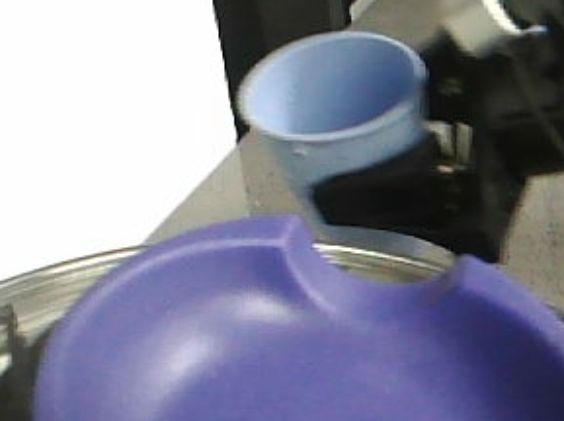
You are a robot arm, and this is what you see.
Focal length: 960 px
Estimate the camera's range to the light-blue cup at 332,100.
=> It's roughly 480 mm from the lens.
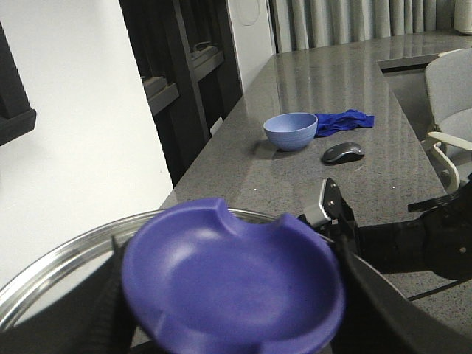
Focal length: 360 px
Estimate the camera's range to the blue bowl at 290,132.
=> It's roughly 927 mm from the lens.
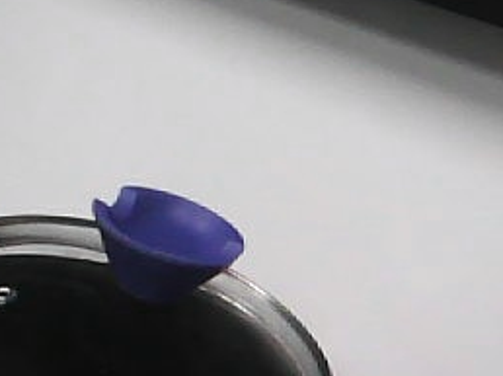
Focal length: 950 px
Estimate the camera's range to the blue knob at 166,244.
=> It's roughly 391 mm from the lens.
